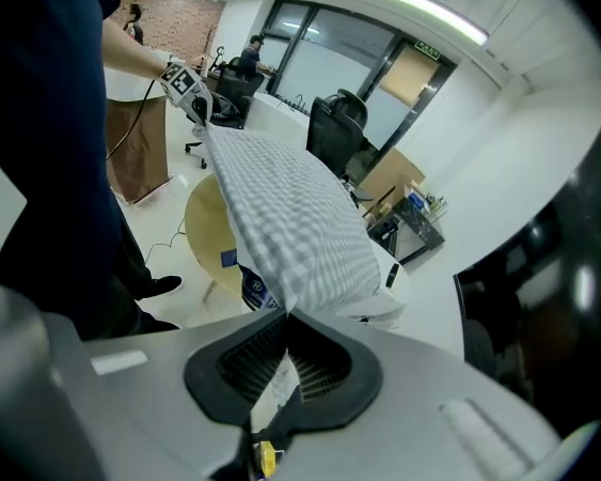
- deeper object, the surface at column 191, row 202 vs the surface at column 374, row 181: the surface at column 374, row 181
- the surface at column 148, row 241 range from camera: 33.7 inches
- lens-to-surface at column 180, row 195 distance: 45.3 inches
